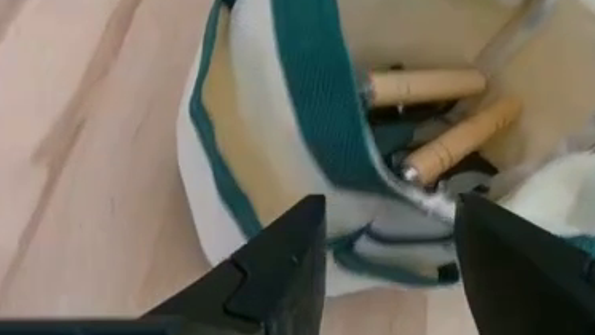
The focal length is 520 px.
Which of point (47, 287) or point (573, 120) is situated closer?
point (47, 287)

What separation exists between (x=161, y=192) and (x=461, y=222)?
171mm

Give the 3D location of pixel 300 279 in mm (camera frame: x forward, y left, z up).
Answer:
(76, -1, -16)

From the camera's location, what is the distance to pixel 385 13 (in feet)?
0.75

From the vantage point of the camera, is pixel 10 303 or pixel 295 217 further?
pixel 10 303

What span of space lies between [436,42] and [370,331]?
14.5 centimetres

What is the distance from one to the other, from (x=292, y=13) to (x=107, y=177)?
13.6 centimetres

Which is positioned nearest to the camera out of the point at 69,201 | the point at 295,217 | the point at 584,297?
the point at 584,297

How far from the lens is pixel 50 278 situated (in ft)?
0.70

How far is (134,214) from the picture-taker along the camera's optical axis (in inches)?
9.28

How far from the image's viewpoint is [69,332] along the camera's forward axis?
0.122 feet

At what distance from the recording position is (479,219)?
0.297 ft

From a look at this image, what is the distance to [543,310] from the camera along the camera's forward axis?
0.07m

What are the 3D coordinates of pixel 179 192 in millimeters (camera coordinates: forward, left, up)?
(247, 54, -11)

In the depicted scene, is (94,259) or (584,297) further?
(94,259)

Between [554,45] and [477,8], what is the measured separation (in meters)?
0.04

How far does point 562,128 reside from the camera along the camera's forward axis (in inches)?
9.78

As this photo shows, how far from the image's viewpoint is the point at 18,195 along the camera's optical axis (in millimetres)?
222

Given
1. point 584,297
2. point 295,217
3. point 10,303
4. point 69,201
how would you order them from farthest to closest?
point 69,201
point 10,303
point 295,217
point 584,297

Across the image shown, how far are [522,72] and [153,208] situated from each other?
7.64 inches

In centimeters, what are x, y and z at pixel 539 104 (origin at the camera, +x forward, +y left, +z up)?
(25.7, -12.6, 3.2)

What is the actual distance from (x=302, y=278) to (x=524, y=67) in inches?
8.86

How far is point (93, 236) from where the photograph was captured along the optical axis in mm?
226
